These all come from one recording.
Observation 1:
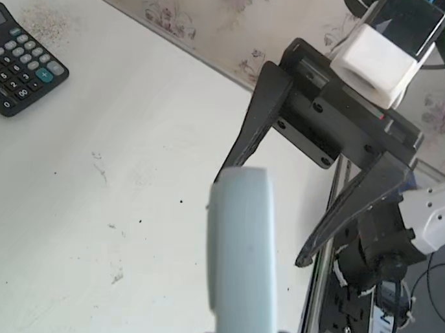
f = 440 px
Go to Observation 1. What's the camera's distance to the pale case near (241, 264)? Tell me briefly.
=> 8.3 cm or so.
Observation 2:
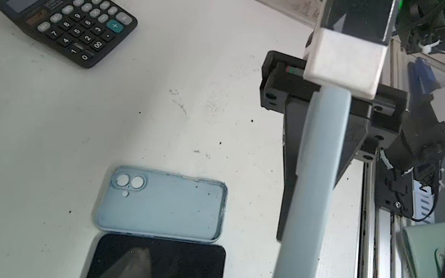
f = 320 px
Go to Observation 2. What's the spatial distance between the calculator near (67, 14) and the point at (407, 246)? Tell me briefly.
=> ~62.3 cm
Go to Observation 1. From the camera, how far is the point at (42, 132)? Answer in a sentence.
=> That's 60.8 cm.
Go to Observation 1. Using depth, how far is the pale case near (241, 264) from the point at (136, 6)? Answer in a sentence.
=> It comes to 88.0 cm.
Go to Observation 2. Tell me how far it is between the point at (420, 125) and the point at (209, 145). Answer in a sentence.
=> I get 32.2 cm.
